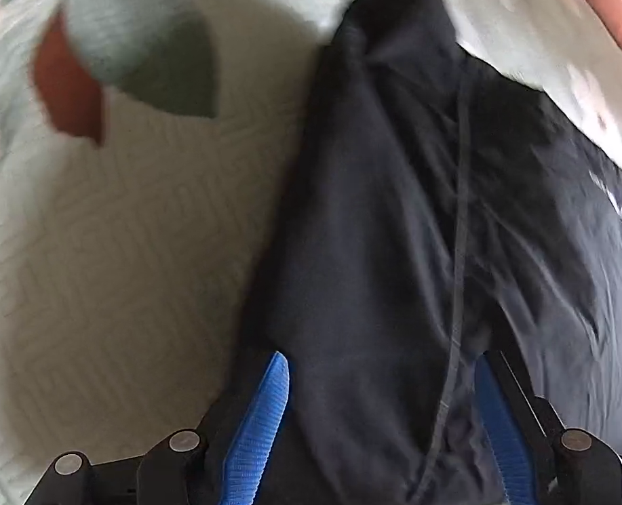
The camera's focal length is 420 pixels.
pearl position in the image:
Not visible
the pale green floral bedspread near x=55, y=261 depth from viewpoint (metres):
0.171
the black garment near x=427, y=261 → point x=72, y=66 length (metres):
0.206
